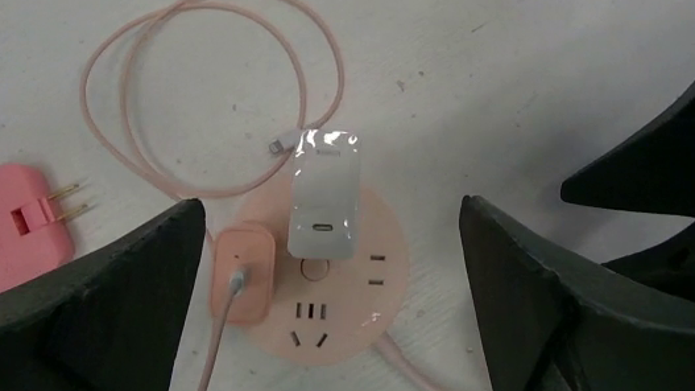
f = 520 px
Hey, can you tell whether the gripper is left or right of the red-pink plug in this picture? Right
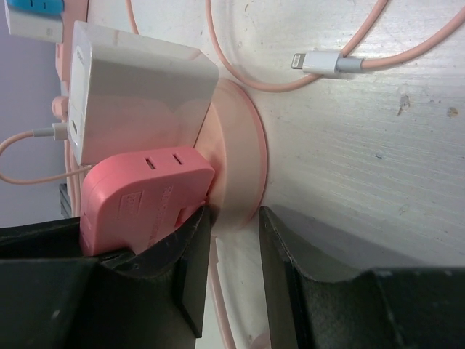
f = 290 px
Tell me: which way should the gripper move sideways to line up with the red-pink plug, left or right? Left
